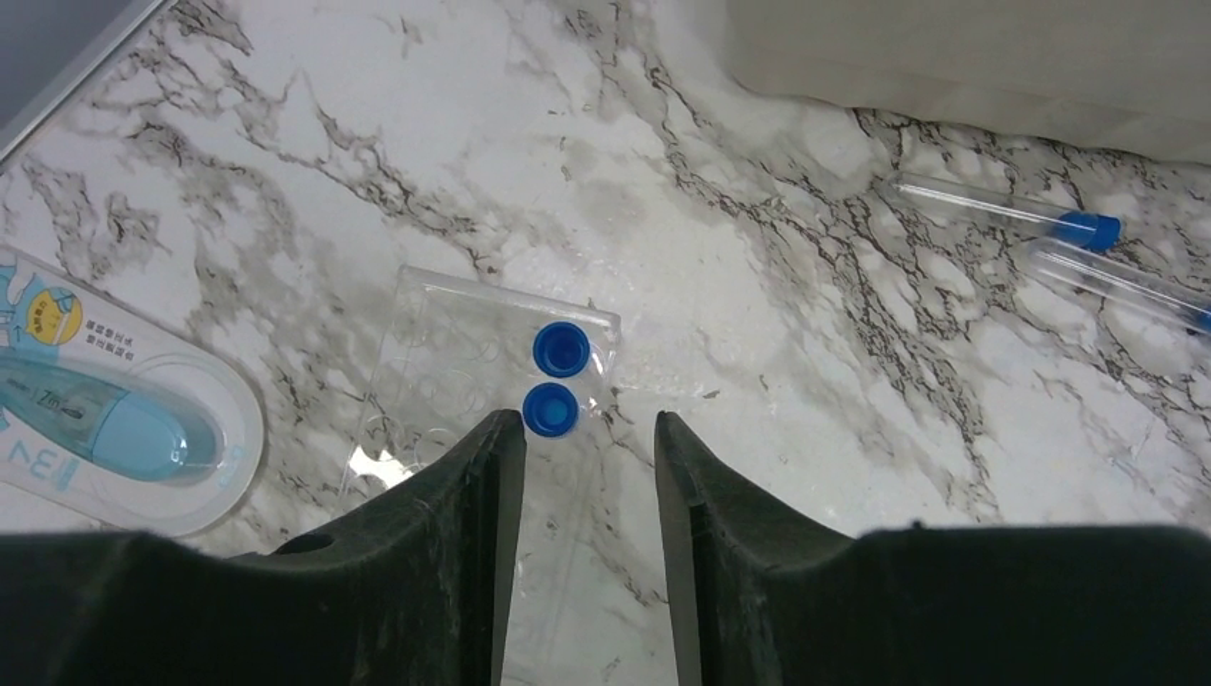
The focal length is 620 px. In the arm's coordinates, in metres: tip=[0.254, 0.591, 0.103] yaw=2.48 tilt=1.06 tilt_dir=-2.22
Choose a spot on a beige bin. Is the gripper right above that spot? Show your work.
Beige bin: pixel (1083, 72)
Where the gripper would land: (587, 425)
Offset right in the image ≈ 0.145 m
Offset up in the image ≈ 0.102 m
Image right, in the arm's axes = (cos(yaw), sin(yaw)) = (cos(2.48), sin(2.48)) = (-0.789, 0.614)
Image up, in the arm's axes = (-sin(yaw), cos(yaw)) = (-0.614, -0.789)
Move = offset right × image right + offset up × image up = 0.145 × (-0.789, 0.614) + 0.102 × (-0.614, -0.789) = (-0.177, 0.009) m
New position = tip + move = (0.254, 0.591) + (-0.177, 0.009) = (0.077, 0.600) m
Length of the move = √((-0.177)² + 0.009²) = 0.177 m
Lined up (within 0.02 m)? 0.177 ≥ 0.02, so no
